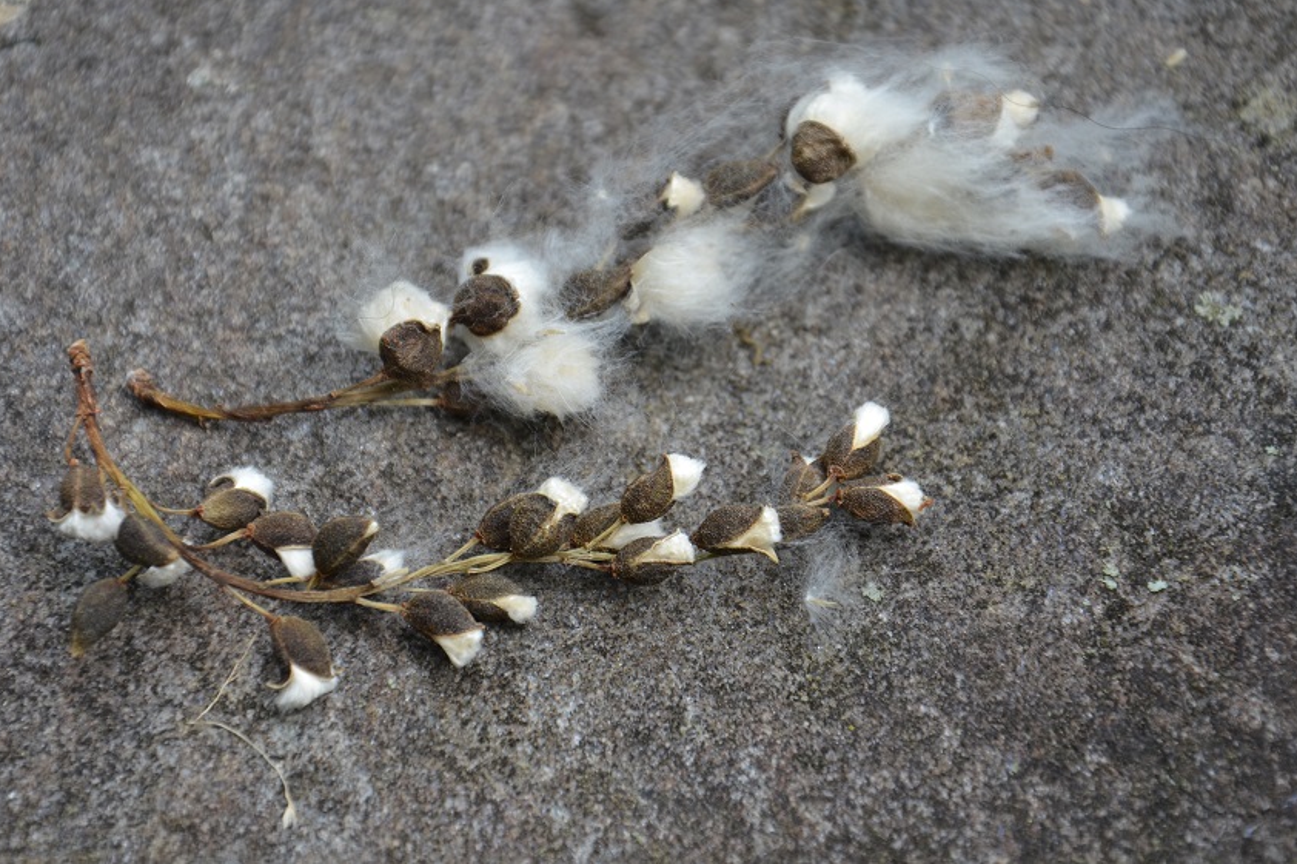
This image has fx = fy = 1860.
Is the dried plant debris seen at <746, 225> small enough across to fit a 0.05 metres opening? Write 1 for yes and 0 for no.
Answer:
1
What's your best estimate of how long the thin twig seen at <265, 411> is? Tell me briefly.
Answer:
Roughly 0.028 metres.
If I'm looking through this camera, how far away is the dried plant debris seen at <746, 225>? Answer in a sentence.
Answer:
That's 0.207 metres.
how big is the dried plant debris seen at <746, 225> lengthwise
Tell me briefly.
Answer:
0.117 metres end to end.
